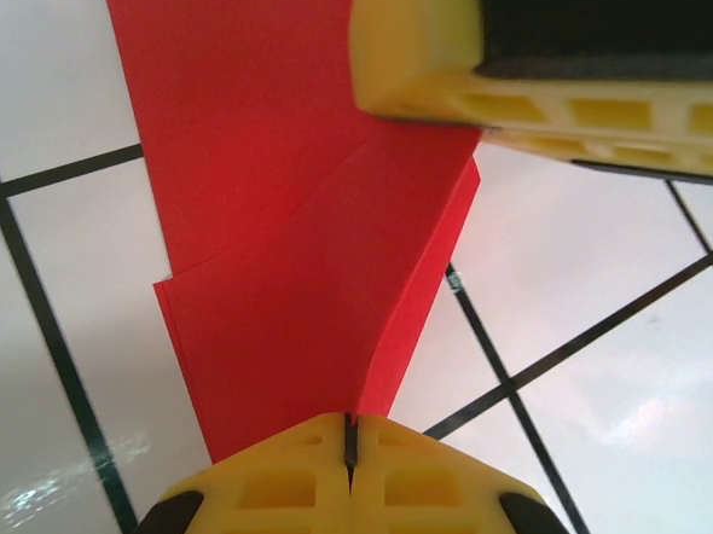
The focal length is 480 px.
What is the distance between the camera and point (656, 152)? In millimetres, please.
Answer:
Approx. 72 millimetres
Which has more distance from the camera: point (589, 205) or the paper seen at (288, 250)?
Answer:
Point (589, 205)
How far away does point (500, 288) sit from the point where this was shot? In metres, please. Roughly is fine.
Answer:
Approx. 0.14 metres
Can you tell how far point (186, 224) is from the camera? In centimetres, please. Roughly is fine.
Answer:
Approx. 12 centimetres
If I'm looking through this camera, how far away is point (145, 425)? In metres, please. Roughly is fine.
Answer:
Approx. 0.11 metres
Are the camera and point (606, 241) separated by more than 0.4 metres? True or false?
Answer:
False
